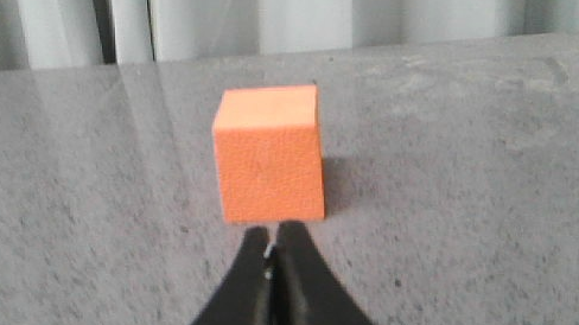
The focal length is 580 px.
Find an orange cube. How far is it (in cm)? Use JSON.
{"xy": [267, 142], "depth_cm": 32.0}
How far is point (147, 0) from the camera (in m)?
0.663
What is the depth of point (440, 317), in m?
0.255
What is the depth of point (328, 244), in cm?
31.4
